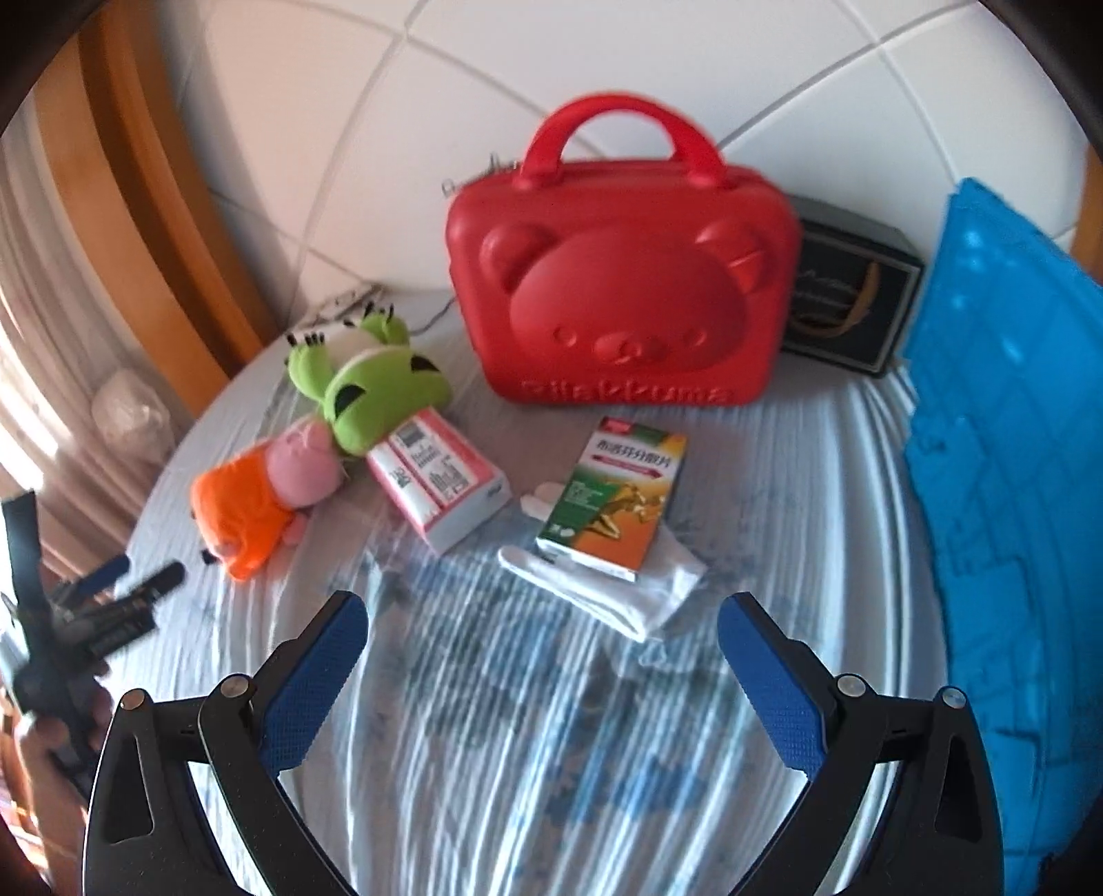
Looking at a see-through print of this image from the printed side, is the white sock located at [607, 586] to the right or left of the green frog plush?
right

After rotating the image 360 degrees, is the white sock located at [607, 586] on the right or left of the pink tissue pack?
right

